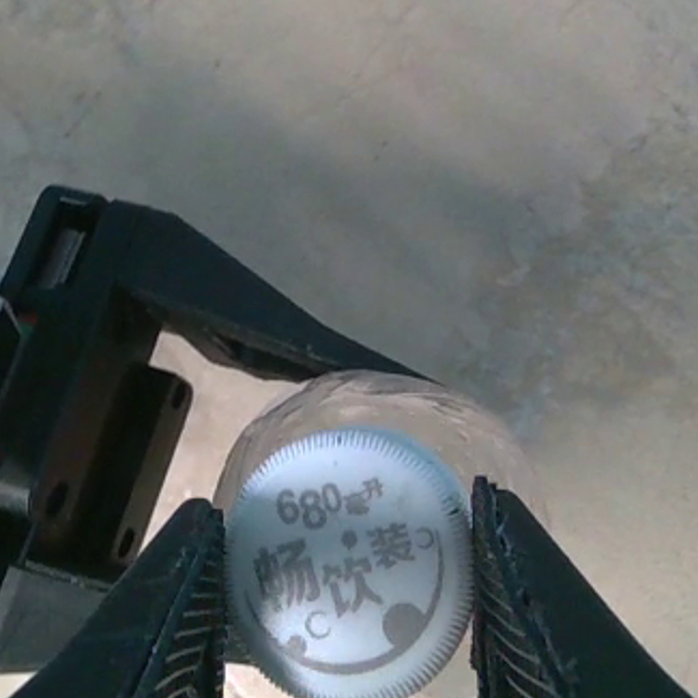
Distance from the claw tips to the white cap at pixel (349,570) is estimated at 0.4 centimetres.
